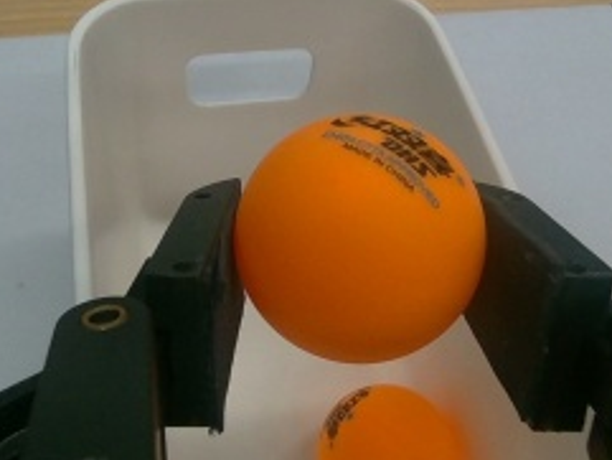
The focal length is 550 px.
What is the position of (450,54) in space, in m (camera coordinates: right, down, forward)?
(0.039, -0.047, 0.148)

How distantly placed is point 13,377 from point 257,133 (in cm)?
12.0

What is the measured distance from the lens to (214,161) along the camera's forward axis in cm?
20.4

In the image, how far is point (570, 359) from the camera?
76mm

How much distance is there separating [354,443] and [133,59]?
12.8cm

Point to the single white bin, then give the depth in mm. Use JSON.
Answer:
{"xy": [140, 143], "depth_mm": 189}

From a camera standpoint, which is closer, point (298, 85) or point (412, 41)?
point (412, 41)

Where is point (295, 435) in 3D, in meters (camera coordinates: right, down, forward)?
(-0.003, 0.069, 0.186)

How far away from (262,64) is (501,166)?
174 millimetres

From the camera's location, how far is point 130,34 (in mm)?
153

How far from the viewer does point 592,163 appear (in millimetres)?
265

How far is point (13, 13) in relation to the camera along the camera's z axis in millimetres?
306

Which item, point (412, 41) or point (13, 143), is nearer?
point (412, 41)

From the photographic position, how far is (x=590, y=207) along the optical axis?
253 millimetres

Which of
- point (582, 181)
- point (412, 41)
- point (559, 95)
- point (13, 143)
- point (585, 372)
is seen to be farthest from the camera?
point (559, 95)

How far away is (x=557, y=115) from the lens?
279 mm

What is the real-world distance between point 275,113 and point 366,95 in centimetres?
3.2

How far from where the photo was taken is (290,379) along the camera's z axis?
195 mm
